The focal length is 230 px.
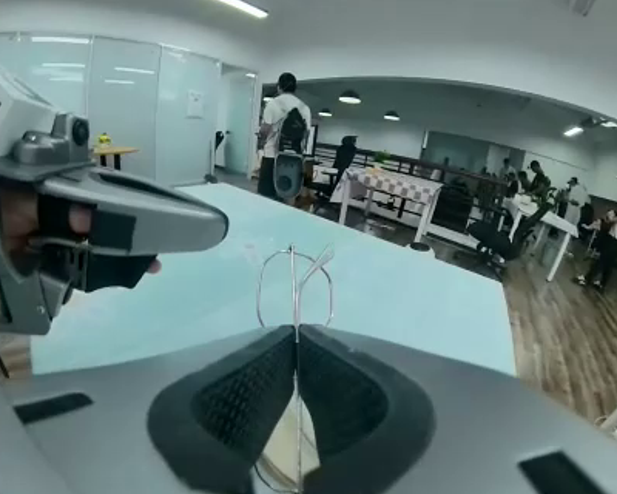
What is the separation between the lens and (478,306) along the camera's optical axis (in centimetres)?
44.2

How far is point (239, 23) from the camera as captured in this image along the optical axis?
297.6 centimetres

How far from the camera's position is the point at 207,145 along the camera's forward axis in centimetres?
370.1

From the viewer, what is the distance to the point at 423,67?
2.358m

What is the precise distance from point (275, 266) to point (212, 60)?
4.346m

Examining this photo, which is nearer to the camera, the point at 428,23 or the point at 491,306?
the point at 491,306

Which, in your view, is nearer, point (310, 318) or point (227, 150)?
point (310, 318)

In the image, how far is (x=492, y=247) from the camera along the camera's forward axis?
202.4 centimetres

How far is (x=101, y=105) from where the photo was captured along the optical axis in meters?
2.173

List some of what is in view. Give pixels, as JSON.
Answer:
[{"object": "glasses", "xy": [295, 272]}]

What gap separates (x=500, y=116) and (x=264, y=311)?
562.1cm

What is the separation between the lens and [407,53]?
94.12 inches

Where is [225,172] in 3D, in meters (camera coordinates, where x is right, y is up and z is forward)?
(-1.932, 1.725, 5.043)

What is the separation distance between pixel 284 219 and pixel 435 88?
5.312 metres

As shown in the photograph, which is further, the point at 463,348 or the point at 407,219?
the point at 407,219

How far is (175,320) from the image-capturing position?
0.317m

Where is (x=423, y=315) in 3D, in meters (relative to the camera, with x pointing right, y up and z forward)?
(0.210, -0.129, 0.406)

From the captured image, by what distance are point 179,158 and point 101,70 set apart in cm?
184.8
